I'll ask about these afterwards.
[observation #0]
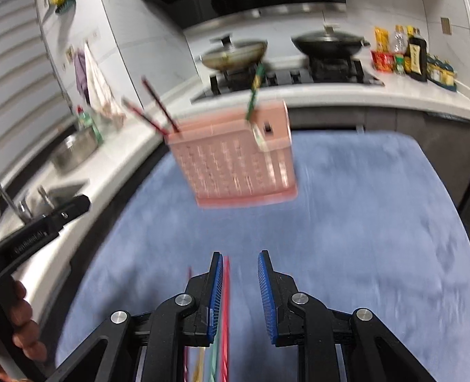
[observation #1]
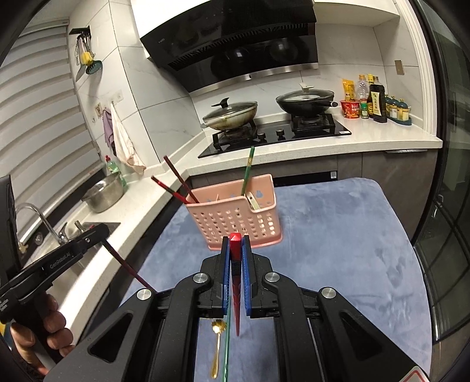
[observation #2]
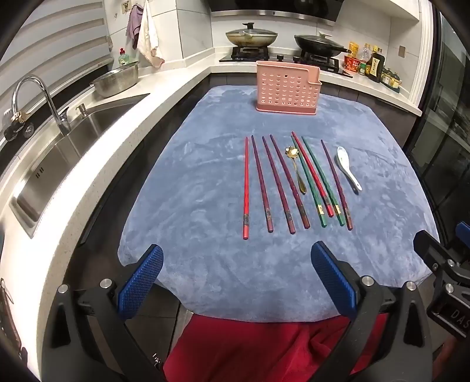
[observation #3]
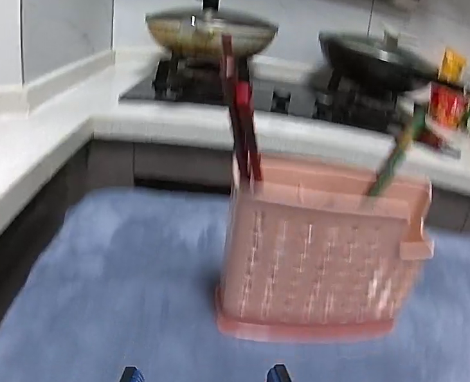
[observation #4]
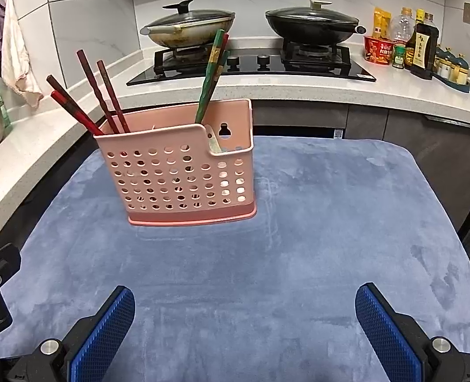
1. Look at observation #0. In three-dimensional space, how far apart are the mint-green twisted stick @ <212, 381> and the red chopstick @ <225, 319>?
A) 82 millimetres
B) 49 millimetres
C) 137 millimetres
A
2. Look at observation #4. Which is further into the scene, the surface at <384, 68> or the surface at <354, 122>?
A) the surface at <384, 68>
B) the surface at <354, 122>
A
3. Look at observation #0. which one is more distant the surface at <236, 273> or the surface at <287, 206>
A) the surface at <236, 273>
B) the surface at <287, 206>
B
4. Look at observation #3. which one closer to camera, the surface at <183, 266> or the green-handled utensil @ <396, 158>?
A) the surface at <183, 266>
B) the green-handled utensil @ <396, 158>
B
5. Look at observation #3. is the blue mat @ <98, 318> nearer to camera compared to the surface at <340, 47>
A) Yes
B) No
A
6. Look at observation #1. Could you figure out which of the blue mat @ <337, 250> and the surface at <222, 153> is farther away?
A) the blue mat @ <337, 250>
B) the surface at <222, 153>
B
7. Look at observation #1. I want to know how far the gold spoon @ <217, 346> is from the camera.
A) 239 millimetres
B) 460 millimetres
A
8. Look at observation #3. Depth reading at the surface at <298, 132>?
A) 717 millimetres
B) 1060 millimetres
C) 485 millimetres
A
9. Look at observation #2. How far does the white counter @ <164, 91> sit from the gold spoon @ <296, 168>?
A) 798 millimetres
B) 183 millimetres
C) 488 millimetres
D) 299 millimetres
C
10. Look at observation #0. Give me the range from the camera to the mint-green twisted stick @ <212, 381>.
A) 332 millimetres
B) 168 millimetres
B
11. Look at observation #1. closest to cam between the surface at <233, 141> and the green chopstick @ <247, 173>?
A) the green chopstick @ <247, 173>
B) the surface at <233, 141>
A
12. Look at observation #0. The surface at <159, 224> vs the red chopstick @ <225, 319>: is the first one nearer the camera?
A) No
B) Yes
A
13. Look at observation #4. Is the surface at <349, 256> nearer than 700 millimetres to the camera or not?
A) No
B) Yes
B
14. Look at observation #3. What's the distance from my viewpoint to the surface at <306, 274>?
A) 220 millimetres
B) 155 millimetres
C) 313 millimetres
C
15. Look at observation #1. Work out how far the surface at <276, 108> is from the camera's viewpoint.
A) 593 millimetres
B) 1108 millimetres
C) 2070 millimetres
B
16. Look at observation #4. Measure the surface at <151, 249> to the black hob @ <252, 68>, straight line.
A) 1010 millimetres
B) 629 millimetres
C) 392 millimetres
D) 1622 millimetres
B
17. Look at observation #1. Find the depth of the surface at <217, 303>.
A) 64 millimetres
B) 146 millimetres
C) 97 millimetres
A
